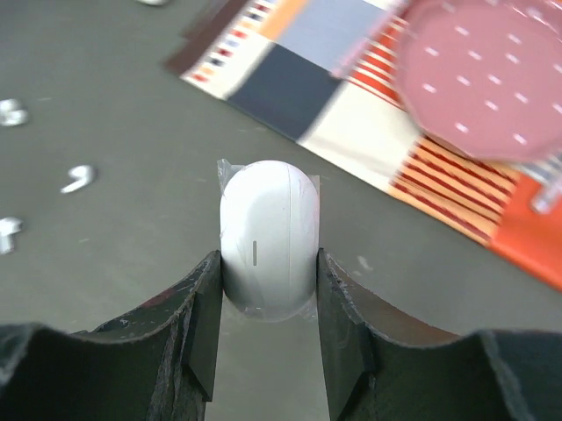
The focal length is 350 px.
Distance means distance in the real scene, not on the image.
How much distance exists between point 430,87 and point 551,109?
11.1 centimetres

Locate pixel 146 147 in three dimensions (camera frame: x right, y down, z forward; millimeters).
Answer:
(-134, -65, 341)

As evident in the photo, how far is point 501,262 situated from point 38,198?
17.02 inches

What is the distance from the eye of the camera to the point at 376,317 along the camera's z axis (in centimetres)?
8.2

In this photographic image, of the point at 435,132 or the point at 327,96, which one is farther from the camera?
the point at 327,96

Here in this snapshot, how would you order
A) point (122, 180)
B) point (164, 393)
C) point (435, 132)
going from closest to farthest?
point (164, 393) < point (435, 132) < point (122, 180)

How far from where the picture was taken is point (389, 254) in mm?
300

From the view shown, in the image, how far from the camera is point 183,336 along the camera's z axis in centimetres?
8.0

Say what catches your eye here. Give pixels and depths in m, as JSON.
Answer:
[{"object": "striped mat", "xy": [307, 96], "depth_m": 0.346}, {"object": "pink plate", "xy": [483, 79], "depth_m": 0.330}, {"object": "white charging case", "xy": [268, 224], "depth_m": 0.127}]

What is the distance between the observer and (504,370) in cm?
3.4

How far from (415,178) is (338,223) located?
0.270ft

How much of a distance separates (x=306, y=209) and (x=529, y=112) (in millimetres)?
305

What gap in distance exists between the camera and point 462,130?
1.037 feet

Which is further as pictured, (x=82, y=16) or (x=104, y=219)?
(x=82, y=16)

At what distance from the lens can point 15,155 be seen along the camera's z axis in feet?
1.140

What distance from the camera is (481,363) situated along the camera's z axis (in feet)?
0.123

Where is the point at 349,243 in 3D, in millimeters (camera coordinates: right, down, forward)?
(61, 27, 304)

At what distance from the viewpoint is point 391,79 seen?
0.344 meters
